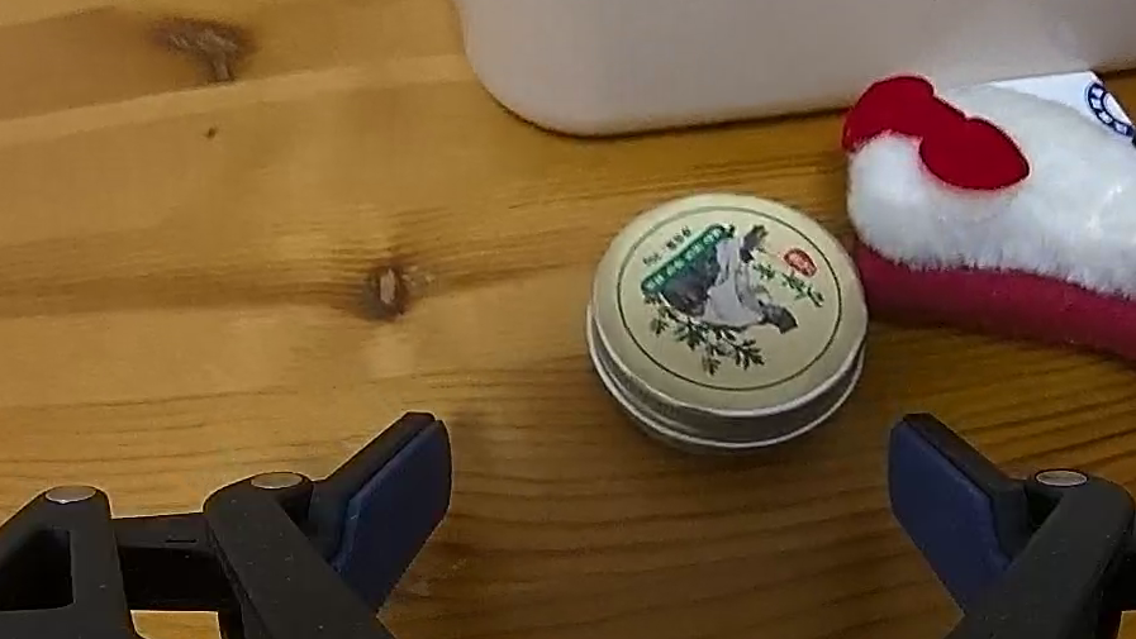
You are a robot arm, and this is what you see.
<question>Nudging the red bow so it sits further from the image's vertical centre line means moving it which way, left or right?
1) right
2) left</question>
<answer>1</answer>
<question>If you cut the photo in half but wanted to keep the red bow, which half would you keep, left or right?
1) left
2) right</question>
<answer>2</answer>
